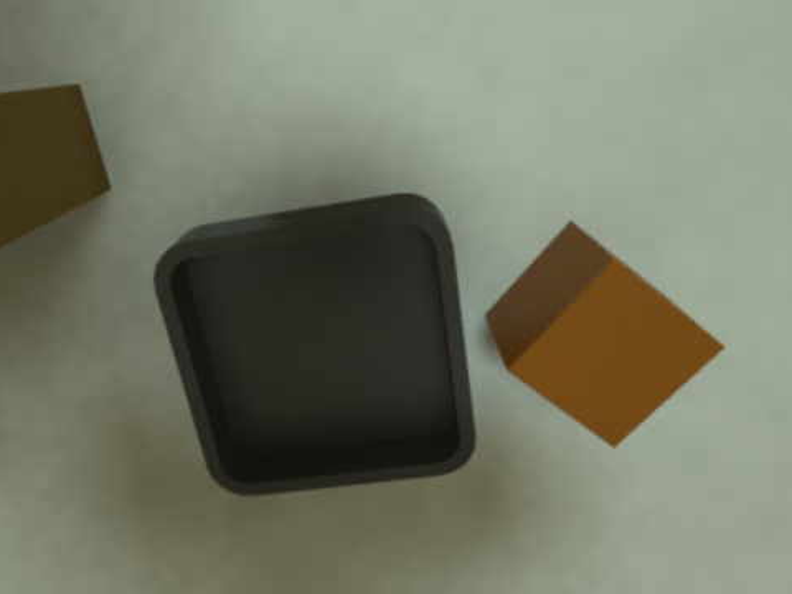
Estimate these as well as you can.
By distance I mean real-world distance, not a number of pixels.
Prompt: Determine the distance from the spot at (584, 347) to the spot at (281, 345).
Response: 101 millimetres.

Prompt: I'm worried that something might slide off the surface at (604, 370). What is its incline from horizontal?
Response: 0°.

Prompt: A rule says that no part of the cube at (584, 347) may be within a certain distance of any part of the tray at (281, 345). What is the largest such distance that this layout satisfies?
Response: 9 millimetres.

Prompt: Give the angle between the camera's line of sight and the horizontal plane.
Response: 69°.

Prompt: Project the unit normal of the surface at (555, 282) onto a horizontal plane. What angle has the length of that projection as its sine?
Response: 90°.

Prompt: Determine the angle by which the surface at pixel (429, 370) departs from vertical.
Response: 90°.

